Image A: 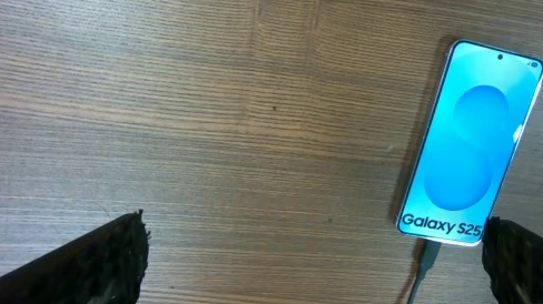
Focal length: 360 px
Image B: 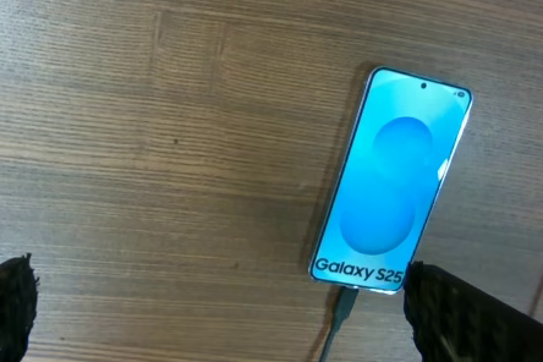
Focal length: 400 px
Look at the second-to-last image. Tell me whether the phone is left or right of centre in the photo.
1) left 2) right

2

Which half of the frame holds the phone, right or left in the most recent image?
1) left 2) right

2

